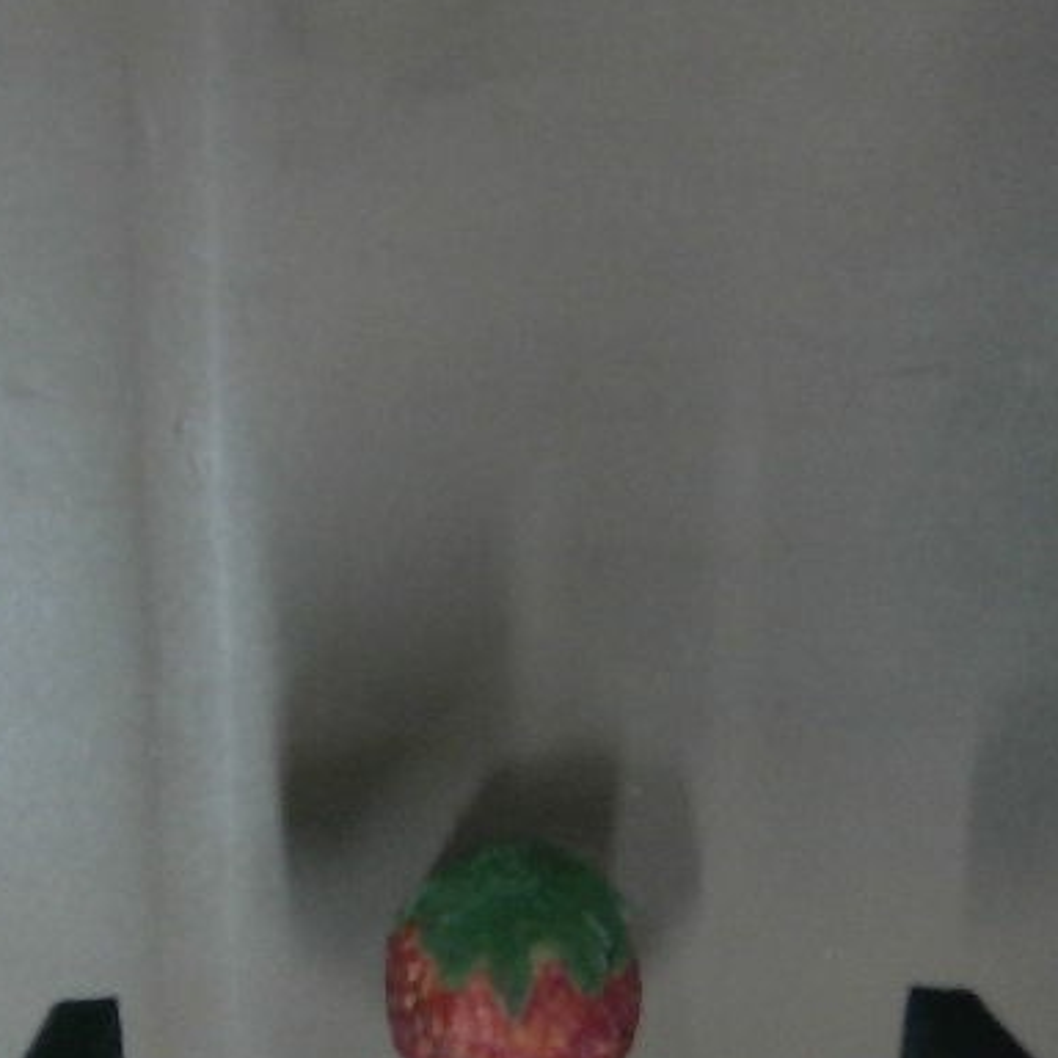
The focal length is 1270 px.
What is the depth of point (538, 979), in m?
0.149
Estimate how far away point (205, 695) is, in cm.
16.8
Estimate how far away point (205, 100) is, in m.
0.149
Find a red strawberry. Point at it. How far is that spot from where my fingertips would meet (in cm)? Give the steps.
Where the fingertips would meet: at (508, 1032), depth ≈ 16.0 cm
Red strawberry: at (511, 968), depth ≈ 15.0 cm
Ahead = object depth − fingertip depth = 15.0 − 16.0 = -1.0 cm
Right of the fingertips ≈ 0.0 cm
Down from the fingertips ≈ -1.1 cm
Straight-line distance = √(ahead² + right² + down²) = √((-1.0)² + 0.0² + (-1.1)²) = 1.5 cm
